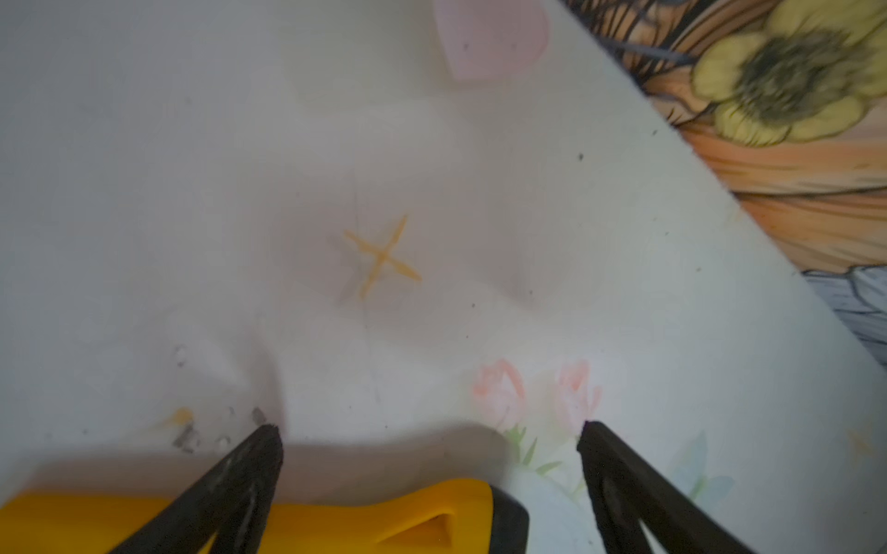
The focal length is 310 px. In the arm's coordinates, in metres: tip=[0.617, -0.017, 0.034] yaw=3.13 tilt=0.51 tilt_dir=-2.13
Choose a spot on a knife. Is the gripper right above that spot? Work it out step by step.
Knife: pixel (384, 519)
Going straight down, the gripper lands at: (419, 413)
Error right in the image: about -0.016 m
Error up in the image: about -0.022 m
Image right, in the arm's axes = (cos(yaw), sin(yaw)) = (cos(3.13), sin(3.13)) = (-1.000, 0.012)
Image up, in the arm's axes = (-sin(yaw), cos(yaw)) = (-0.012, -1.000)
Move = error right * image right + error up * image up = -0.016 * (-1.000, 0.012) + (-0.022) * (-0.012, -1.000) = (0.016, 0.022) m
Goal = tip + move = (0.617, -0.017) + (0.016, 0.022) = (0.633, 0.005) m
Length of the move = sqrt(0.016^2 + 0.022^2) = 0.027 m
Lined up (within 0.02 m)? 0.027 >= 0.02, so no
